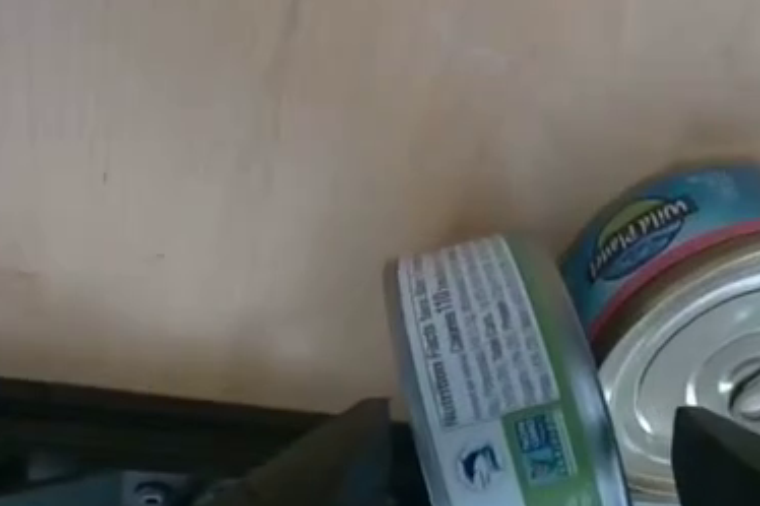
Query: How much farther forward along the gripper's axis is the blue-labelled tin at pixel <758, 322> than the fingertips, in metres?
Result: around 0.042 metres
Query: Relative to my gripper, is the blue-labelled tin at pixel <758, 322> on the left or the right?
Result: right
